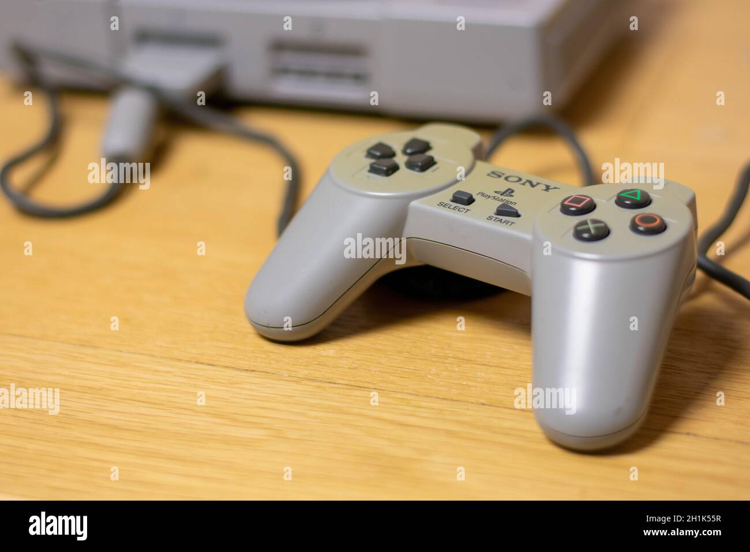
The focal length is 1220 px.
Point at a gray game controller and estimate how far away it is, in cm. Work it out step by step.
Position in the image: (503, 244)
Endpoints: (300, 210), (675, 312)
Size in pixels = sqrt((675 - 300)**2 + (312 - 210)**2) = 389 px
Actual size ~ 12.6 cm
Distance = focal length * actual size / size in pixels = 1220 * 12.6 / 389 = 39.5 cm
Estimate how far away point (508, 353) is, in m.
0.42
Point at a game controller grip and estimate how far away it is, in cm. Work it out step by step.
Position in the image: (602, 338)
Endpoints: (566, 446), (627, 258)
Size in pixels = sqrt((627 - 566)**2 + (446 - 258)**2) = 198 px
Actual size ~ 6.0 cm
Distance = focal length * actual size / size in pixels = 1220 * 6.0 / 198 = 37.0 cm
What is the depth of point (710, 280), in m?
0.45
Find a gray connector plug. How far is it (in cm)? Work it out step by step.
Position in the image: (164, 77)
Endpoints: (102, 155), (200, 45)
Size in pixels = sqrt((200 - 102)**2 + (155 - 45)**2) = 147 px
Actual size ~ 6.6 cm
Distance = focal length * actual size / size in pixels = 1220 * 6.6 / 147 = 54.8 cm
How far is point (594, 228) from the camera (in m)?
0.38
